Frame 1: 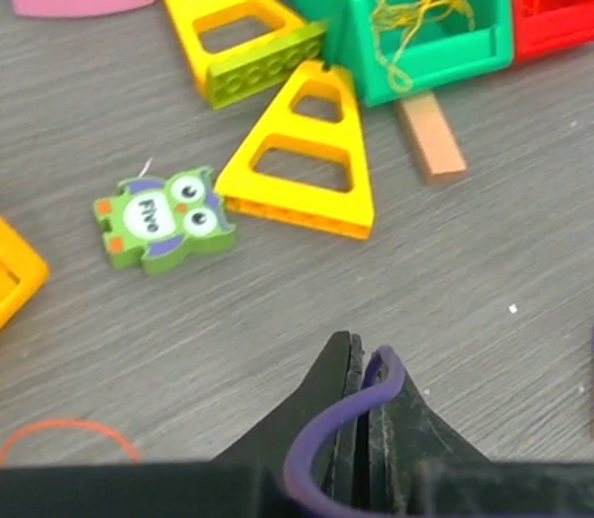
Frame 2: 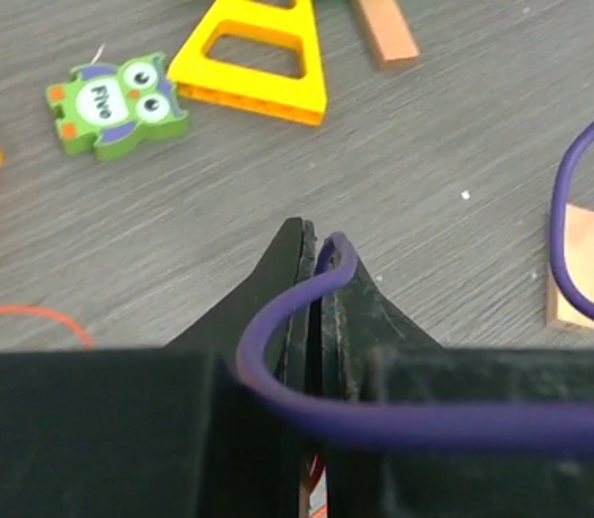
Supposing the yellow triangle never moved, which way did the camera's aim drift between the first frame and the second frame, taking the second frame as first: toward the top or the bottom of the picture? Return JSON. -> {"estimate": "the top"}
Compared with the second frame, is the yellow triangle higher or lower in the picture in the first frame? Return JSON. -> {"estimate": "lower"}
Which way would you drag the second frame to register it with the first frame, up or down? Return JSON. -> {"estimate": "down"}
